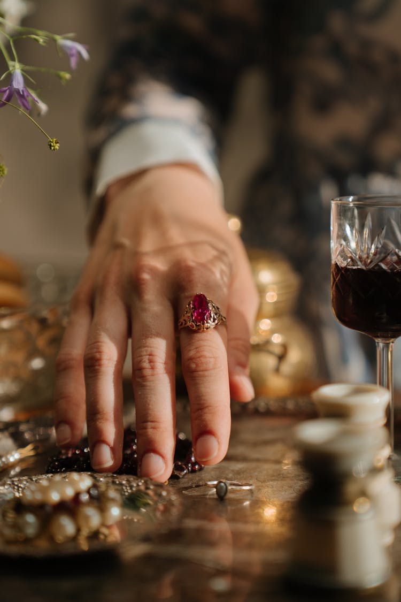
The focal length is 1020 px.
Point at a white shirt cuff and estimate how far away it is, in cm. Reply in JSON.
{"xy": [151, 153], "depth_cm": 65.4}
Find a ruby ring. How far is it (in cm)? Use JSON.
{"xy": [201, 314], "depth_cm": 49.2}
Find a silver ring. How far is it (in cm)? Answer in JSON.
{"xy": [228, 486], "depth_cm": 46.8}
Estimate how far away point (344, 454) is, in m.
0.37
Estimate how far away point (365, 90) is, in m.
0.75
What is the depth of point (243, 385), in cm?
49.5
